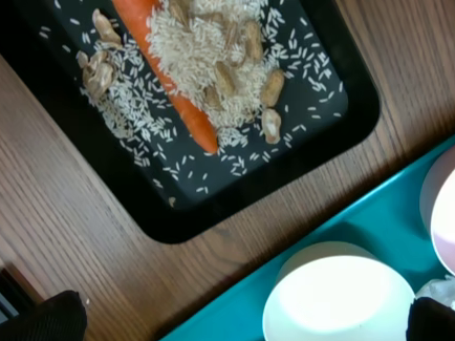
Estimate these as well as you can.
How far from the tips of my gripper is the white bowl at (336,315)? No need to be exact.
0.24 m
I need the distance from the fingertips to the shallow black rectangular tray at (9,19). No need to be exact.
0.26 m
